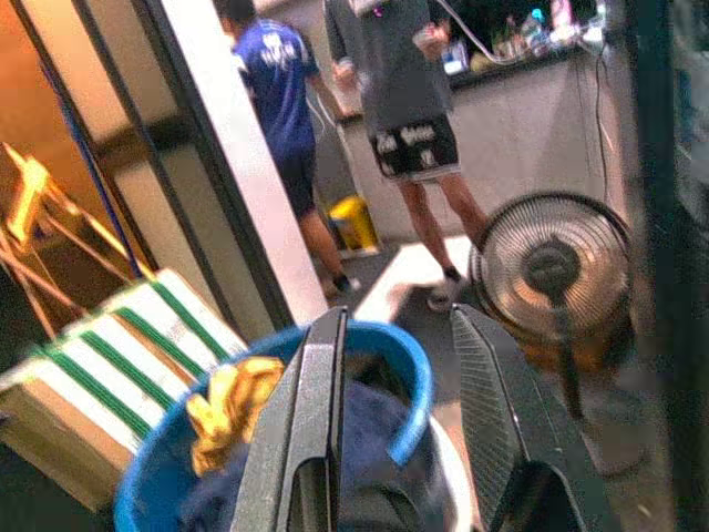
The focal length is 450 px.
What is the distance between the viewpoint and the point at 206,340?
0.599 metres

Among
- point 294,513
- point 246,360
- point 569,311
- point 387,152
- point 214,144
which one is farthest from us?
point 387,152

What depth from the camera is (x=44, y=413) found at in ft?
1.441

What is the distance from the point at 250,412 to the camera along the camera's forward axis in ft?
1.666

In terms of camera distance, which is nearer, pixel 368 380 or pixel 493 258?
pixel 368 380

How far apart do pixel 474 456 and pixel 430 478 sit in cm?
29.9

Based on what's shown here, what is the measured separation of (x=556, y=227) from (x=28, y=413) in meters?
0.890

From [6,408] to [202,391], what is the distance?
18.5cm

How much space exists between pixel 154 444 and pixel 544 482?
0.487 m

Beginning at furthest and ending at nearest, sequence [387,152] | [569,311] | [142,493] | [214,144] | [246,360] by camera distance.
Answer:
[387,152], [214,144], [569,311], [246,360], [142,493]

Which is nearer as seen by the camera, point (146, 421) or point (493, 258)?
point (146, 421)

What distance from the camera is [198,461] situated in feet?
1.611

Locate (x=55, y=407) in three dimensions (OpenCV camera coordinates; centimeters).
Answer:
(-29.5, 14.6, 44.0)

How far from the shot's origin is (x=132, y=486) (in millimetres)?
414

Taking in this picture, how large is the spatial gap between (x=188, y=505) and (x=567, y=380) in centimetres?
89.3

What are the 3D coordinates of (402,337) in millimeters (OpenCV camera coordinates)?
(49, 80, 460)

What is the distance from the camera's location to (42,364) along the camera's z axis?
453mm

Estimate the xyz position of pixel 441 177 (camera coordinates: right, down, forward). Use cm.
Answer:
(28.8, -27.1, 148.6)

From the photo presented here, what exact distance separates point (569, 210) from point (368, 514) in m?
0.785

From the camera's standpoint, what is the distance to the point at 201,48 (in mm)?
1190

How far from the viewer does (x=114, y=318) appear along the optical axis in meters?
0.528

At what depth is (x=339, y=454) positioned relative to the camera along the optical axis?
0.241 ft

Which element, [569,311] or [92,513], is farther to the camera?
[569,311]
